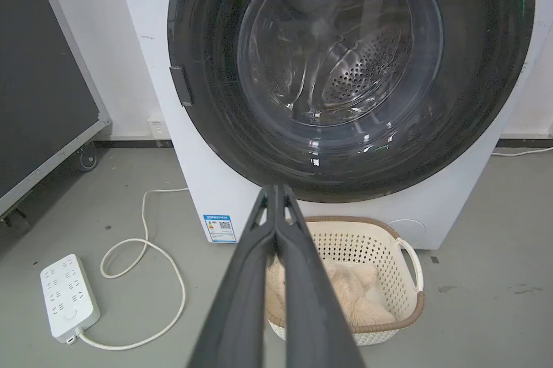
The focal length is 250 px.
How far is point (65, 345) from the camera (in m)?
0.53
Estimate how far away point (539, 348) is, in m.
0.47
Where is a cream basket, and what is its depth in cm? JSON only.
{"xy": [354, 239], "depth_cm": 59.2}
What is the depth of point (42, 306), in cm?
60.1
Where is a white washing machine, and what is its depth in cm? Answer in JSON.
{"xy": [340, 97], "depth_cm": 45.3}
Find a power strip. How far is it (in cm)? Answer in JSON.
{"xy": [71, 307], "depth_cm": 56.7}
